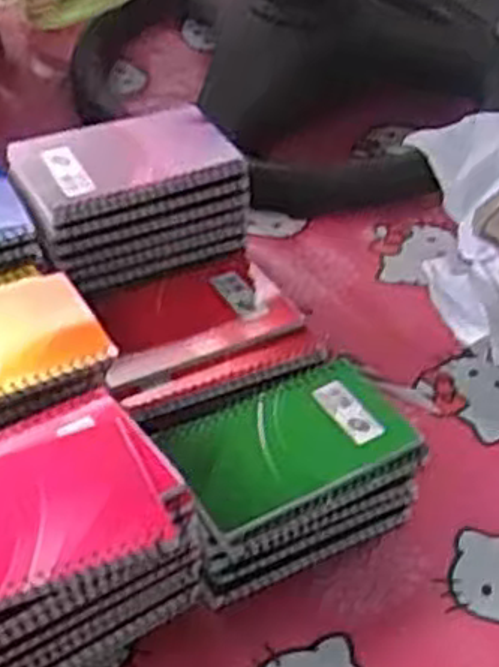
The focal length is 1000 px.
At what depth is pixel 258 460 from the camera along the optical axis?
56.9 cm

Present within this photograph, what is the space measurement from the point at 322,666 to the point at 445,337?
0.266m

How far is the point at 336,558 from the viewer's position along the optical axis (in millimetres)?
565

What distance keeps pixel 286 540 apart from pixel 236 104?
55.6cm

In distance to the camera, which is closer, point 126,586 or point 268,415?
point 126,586

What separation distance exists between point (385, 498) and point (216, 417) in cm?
10.9

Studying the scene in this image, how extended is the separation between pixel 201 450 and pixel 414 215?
1.087 feet

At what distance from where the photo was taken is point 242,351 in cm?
62.8

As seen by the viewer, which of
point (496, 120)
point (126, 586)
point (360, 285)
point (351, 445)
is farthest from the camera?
point (496, 120)

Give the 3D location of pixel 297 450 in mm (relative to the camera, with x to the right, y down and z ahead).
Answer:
(27, 67, 568)

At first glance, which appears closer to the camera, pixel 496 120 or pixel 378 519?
pixel 378 519

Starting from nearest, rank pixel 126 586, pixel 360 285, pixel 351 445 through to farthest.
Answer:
pixel 126 586
pixel 351 445
pixel 360 285

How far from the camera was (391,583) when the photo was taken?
21.71 inches

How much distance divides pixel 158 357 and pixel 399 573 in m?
0.200

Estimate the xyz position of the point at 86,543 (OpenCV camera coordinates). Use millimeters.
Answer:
(-74, 94, 448)

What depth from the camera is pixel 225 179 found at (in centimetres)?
66.0

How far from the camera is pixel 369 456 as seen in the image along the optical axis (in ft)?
1.826

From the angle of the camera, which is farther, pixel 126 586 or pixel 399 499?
pixel 399 499

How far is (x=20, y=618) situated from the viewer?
1.478 feet

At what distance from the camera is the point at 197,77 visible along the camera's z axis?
39.08 inches

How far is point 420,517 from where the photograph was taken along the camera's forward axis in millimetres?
583

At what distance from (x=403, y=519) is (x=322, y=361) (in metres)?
0.113

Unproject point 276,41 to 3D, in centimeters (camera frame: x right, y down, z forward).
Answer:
(2.6, -25.3, 91.6)
